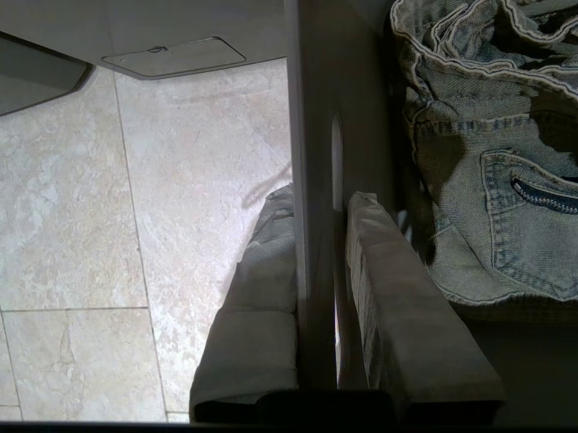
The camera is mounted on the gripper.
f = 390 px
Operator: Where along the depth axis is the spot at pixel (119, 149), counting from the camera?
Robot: 69 cm
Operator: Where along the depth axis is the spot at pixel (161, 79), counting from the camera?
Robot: 65 cm
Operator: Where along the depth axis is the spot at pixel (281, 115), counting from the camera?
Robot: 61 cm
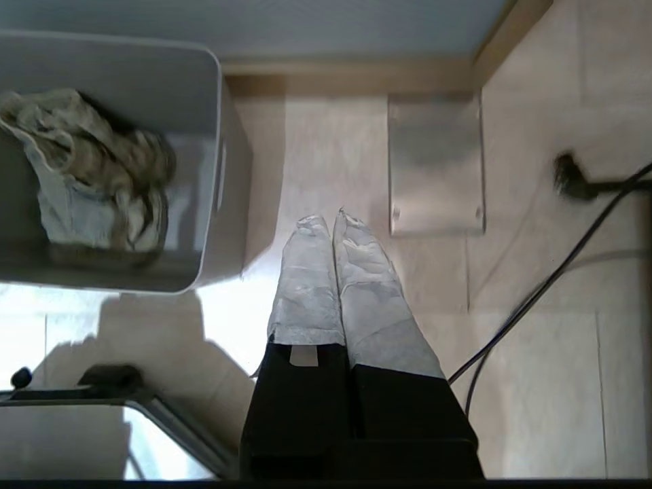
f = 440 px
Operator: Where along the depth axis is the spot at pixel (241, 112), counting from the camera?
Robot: 75 cm
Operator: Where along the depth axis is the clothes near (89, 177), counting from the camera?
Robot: 58 cm
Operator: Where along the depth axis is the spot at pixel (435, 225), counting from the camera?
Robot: 74 cm
